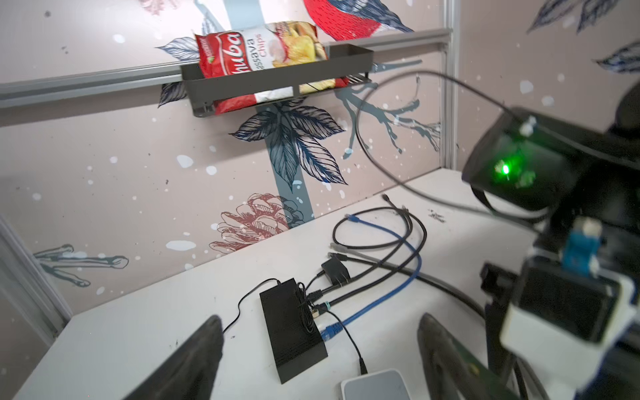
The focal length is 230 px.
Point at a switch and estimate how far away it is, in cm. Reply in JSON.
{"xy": [376, 384], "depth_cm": 24.7}
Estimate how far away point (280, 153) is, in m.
0.642
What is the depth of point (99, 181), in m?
0.491
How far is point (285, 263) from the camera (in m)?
0.511
